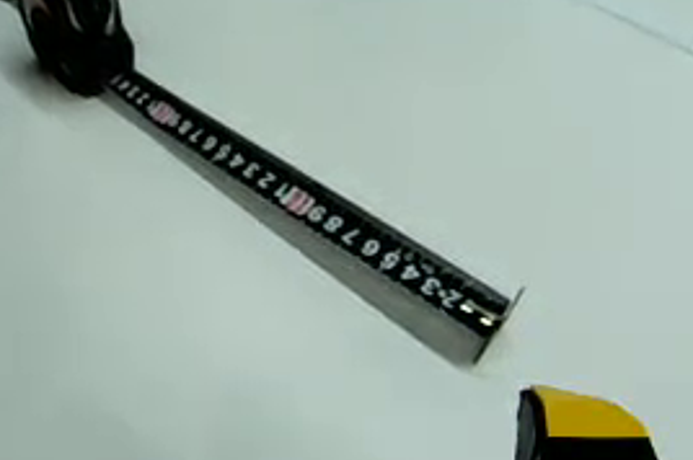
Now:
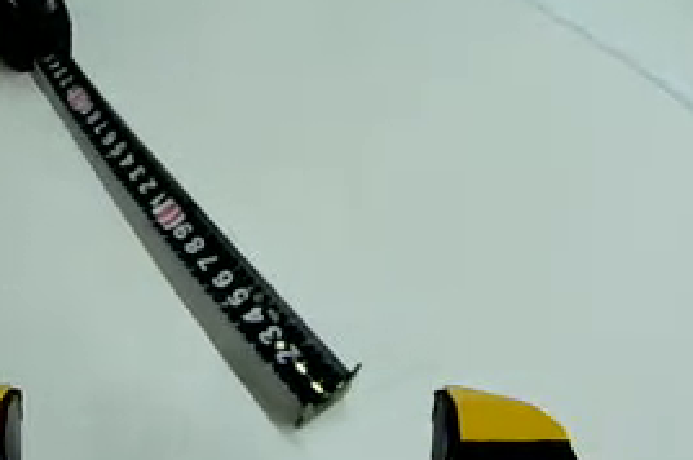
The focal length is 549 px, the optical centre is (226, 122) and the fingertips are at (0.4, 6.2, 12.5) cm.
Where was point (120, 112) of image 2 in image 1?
[214, 117]
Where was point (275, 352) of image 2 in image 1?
[440, 300]
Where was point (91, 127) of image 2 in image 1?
[185, 136]
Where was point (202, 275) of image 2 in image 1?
[351, 248]
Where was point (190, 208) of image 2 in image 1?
[317, 191]
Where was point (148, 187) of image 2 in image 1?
[267, 181]
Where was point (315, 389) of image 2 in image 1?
[484, 323]
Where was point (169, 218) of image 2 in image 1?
[299, 204]
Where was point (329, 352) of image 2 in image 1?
[488, 288]
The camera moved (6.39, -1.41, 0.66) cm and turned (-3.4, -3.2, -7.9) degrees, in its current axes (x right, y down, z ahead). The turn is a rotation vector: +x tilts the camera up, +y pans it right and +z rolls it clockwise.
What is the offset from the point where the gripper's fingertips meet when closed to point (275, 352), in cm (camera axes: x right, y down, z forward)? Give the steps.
In image 1: (440, 300)
Lens distortion: too large to triangulate
Depth by eye ≈ 17.8 cm
Right of the camera ≈ 1.7 cm
Down from the camera ≈ 8.0 cm
Offset = (right, down, depth) - fingertips = (1.7, 8.0, 17.8) - (0.4, 6.2, 12.5) = (1.3, 1.8, 5.3) cm
Between the fingers? no
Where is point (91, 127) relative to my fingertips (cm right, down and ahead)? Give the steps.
In image 1: (185, 136)
Lens distortion: small
Corrected for the turn = (185, 136) rotated by (3.4, 3.2, 7.9) degrees = (216, 100)
Disparity in x = 216 - 91 = 125 px
Pixels from centre = 216 - 226 = -10 px
Depth = (focal length · move right - pixels from centre · move ahead) / disparity = (549 · 6.39 - (-10) · 0.66) / 125 = (3508.11 - (-6.6)) / 125 = 3514.71 / 125 = 28.1 cm
Right of the camera = (x - centre x) · depth / focal length = (91 - 226) · 28.1 / 549 = -6.9 cm
Down from the camera = (y - centre y) · depth / focal length = (127 - 122) · 28.1 / 549 = 0.3 cm
Offset = (right, down, depth) - fingertips = (-6.9, 0.3, 28.1) - (0.4, 6.2, 12.5) = (-7.3, -5.9, 15.6) cm
Between the fingers? no
